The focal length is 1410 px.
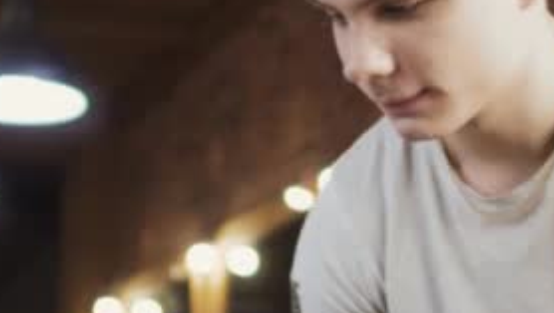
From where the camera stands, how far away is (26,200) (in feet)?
32.9

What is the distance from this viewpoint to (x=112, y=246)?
7.86 m

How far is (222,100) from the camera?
6.26 meters

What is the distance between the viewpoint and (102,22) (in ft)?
21.8

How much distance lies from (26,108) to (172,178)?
3058mm

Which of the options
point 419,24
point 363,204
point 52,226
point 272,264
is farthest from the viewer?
point 52,226

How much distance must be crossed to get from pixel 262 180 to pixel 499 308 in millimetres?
4344

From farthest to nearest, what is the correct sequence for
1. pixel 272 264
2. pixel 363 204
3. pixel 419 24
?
pixel 272 264 → pixel 363 204 → pixel 419 24

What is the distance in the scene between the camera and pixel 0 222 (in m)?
11.0

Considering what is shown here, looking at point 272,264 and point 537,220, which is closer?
point 537,220

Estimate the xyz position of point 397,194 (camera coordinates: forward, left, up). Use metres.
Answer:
(1.32, -0.11, -0.04)

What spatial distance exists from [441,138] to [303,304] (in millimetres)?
246

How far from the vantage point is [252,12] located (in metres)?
5.90

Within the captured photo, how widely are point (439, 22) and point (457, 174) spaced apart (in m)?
0.21

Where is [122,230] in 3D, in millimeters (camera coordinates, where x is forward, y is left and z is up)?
(7724, 838, -401)

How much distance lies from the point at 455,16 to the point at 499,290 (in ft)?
0.88

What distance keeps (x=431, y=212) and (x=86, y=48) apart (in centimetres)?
586

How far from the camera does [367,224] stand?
134 centimetres

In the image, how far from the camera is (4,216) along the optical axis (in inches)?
413

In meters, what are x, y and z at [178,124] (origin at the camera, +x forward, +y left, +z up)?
(6.91, 0.48, 0.15)

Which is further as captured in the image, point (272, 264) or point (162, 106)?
point (162, 106)

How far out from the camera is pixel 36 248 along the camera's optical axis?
36.8 ft

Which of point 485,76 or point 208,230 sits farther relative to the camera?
point 208,230
